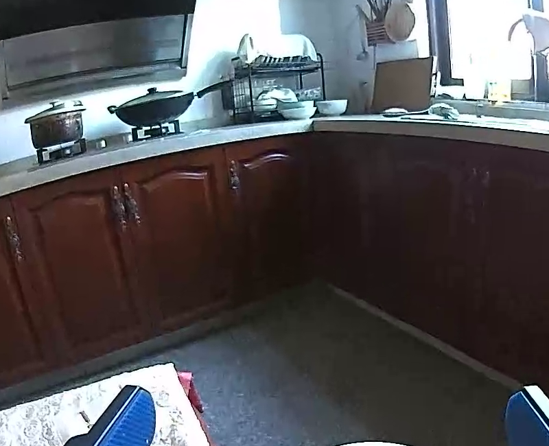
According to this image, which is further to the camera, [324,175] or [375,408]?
[324,175]

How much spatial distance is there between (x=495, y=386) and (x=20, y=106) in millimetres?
2228

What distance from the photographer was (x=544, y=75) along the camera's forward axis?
4.568 ft

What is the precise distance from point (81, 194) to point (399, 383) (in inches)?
49.94

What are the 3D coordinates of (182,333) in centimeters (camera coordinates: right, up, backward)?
(-38.4, -44.4, -168.2)

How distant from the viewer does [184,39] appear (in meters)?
1.881

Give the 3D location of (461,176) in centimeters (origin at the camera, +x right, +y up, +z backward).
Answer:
(54.6, 14.7, -116.4)

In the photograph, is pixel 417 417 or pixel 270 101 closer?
pixel 417 417

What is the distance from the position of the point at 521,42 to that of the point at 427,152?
795mm

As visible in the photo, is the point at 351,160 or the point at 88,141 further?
the point at 88,141

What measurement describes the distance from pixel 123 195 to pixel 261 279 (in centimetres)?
70.1

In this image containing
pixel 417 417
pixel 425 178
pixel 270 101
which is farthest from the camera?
pixel 270 101

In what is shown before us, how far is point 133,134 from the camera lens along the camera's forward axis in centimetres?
171.1

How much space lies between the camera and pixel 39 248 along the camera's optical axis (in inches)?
52.58

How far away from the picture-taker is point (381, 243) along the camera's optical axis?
1.570m

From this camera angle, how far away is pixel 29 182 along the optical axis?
1277mm

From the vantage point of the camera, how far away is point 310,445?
1089 mm

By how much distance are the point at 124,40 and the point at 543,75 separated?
5.952 ft

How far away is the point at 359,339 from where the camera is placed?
158.2cm

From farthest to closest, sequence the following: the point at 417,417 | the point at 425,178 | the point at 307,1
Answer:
1. the point at 307,1
2. the point at 425,178
3. the point at 417,417

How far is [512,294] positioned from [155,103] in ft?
4.816

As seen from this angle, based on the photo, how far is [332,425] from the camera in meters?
1.157

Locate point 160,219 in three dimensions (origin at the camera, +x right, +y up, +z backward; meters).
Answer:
(-0.424, 0.020, -1.548)
